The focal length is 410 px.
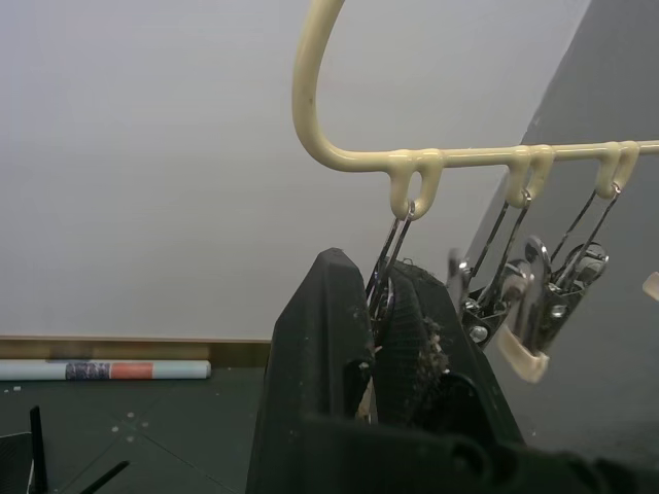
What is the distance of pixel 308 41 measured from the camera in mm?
88

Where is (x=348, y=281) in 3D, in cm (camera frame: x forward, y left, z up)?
(7.9, -0.4, -0.7)

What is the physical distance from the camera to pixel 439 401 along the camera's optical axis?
6.5 cm

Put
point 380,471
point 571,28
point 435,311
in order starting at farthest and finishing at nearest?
point 571,28
point 435,311
point 380,471

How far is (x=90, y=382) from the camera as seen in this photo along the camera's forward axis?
95.1 cm

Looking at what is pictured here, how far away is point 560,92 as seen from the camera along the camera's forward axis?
31.52 inches

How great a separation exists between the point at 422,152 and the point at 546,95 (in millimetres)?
894

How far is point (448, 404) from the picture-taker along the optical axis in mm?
65

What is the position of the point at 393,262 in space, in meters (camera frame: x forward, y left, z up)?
(0.095, -0.015, -0.004)

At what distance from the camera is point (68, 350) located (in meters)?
0.904

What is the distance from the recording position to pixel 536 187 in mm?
142

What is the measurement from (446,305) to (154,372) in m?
1.042

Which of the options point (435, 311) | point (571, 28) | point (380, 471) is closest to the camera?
point (380, 471)

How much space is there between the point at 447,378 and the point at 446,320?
0.012 meters

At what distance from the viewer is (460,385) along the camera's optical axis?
0.064m

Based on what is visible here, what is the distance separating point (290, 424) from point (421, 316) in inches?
1.15

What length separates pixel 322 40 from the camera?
0.088 metres

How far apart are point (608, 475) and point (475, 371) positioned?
2.1cm

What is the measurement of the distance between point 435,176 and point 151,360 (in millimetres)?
1022

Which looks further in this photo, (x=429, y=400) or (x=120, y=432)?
(x=120, y=432)

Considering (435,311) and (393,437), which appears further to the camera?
(435,311)

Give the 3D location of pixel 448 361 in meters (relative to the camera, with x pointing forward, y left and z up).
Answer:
(0.065, -0.019, -0.019)
